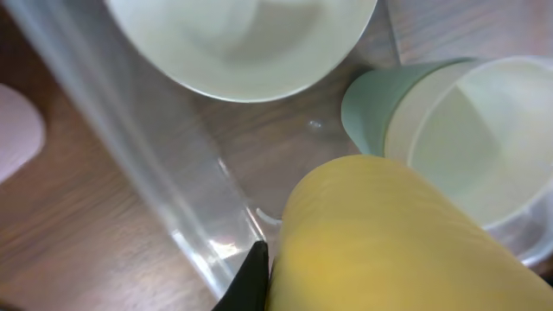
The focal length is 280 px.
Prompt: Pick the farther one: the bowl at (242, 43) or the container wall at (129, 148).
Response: It's the container wall.

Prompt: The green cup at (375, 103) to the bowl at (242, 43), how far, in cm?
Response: My estimate is 8.4 centimetres.

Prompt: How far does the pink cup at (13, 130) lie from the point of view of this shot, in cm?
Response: It's roughly 19.1 centimetres from the lens.

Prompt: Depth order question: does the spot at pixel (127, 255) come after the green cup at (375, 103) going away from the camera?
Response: yes

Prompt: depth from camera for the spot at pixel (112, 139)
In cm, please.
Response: 20.3 centimetres from the camera.

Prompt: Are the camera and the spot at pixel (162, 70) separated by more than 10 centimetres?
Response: yes

